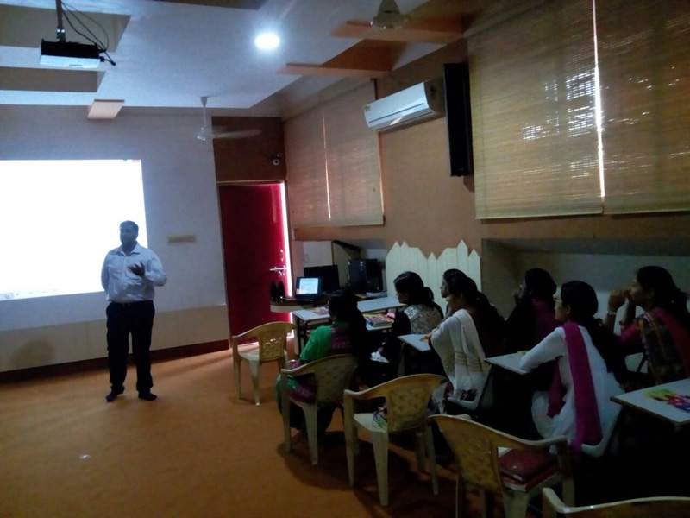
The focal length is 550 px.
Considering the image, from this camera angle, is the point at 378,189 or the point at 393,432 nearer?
the point at 393,432

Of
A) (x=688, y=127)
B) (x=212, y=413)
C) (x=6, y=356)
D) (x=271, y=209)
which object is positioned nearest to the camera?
(x=688, y=127)

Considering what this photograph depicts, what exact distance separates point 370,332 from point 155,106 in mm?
3424

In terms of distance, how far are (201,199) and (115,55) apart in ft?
9.01

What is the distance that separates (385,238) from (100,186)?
3.13 metres

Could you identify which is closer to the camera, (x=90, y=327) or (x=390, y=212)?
(x=390, y=212)

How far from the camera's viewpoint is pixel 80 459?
353 cm

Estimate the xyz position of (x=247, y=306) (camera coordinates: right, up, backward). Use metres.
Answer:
(-1.18, -0.58, -6.72)

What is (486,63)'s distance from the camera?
363 cm

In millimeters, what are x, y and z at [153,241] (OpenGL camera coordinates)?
(-2103, 195, -6070)

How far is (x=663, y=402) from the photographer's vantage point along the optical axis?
6.61 ft

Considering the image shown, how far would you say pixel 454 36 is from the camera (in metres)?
3.80

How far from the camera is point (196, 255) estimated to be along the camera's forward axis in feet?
20.6

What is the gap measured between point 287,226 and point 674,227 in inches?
188

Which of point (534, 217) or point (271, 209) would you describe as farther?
point (271, 209)

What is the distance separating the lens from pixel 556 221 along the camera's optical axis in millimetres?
3287

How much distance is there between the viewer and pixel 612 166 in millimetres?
2891

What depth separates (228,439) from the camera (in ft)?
12.1

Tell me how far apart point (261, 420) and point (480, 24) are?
123 inches

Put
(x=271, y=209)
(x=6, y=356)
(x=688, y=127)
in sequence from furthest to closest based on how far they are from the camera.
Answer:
(x=271, y=209) > (x=6, y=356) > (x=688, y=127)

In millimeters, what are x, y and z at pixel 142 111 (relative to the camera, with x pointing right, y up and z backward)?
(-2197, 1597, -5988)

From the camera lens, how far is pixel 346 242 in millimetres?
5914

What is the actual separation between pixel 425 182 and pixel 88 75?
292 centimetres
